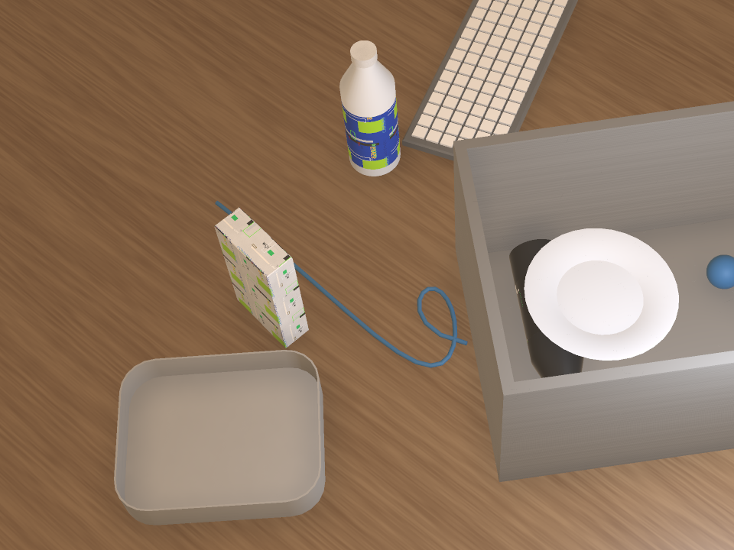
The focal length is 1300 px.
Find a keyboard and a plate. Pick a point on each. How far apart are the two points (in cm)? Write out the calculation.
Keyboard: at (488, 72), depth ≈ 168.0 cm
Plate: at (601, 294), depth ≈ 144.6 cm
Gap in the image plane ≈ 30.1 cm
Depth gap = 168.0 - 144.6 = 23.4 cm
Distance = √(gap in the image plane² + depth gap²) = √(30.1² + 23.4²) = 38.1 cm
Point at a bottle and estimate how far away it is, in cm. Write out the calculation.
Pixel: (370, 112)
Edges: (343, 110), (396, 106)
Apparent size = √((396 - 343)² + (110 - 106)²) = 53 px
Real size ≈ 6.3 cm
Distance from the camera = focal length · real size / apparent size = 1300 · 6.3 / 53 = 154.5 cm
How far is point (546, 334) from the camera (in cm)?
140.9
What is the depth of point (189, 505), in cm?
141.8
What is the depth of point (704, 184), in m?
1.485
